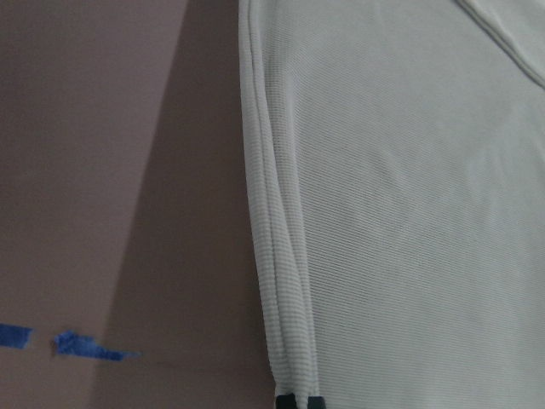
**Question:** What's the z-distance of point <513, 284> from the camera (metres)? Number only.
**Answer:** 0.348

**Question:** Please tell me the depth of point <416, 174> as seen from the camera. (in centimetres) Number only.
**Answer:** 31.2

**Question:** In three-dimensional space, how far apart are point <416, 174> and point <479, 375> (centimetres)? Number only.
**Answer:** 16.9

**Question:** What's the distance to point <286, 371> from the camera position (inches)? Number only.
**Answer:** 6.6

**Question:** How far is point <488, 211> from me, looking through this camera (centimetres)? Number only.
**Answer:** 34.3

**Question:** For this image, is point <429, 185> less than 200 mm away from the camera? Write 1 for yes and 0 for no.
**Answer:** 0

